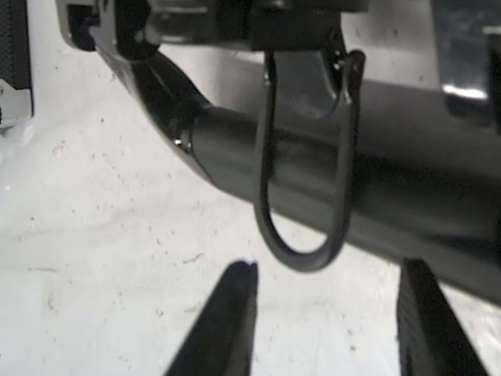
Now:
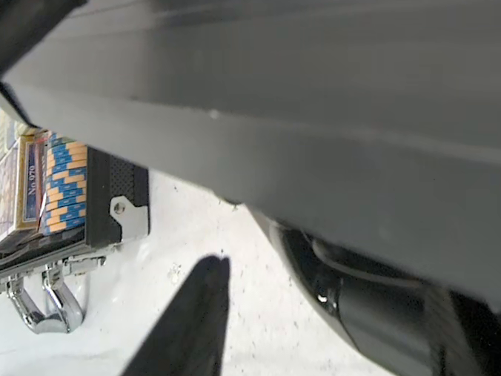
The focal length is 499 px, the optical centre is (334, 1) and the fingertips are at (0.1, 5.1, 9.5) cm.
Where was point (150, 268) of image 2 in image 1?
[35, 148]
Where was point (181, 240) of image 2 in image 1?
[63, 117]
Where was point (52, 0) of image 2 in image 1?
out of view
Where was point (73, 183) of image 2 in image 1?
out of view
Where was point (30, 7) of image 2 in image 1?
out of view
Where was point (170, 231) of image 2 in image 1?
[53, 110]
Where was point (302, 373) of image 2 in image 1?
[175, 217]
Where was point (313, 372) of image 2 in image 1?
[184, 214]
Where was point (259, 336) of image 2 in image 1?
[137, 192]
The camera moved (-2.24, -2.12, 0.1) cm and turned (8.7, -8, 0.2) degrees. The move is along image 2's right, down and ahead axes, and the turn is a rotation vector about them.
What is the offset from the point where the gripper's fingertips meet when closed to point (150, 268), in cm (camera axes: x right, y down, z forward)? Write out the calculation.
In image 1: (35, 148)
Lens distortion: small, but non-square pixels can throw off triangulation
Estimated depth ≈ 28.2 cm
Right of the camera ≈ -10.4 cm
Down from the camera ≈ 14.1 cm
From the fingertips = (right, down, depth) - fingertips = (-10.4, 14.1, 28.2) - (0.1, 5.1, 9.5) = (-10.5, 9.0, 18.7) cm
Between the fingers? no
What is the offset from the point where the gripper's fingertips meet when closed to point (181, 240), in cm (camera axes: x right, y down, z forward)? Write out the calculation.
In image 1: (63, 117)
Lens distortion: small, but non-square pixels can throw off triangulation
Estimated depth ≈ 26.0 cm
Right of the camera ≈ -8.0 cm
Down from the camera ≈ 11.6 cm
From the fingertips = (right, down, depth) - fingertips = (-8.0, 11.6, 26.0) - (0.1, 5.1, 9.5) = (-8.1, 6.5, 16.5) cm
Between the fingers? no
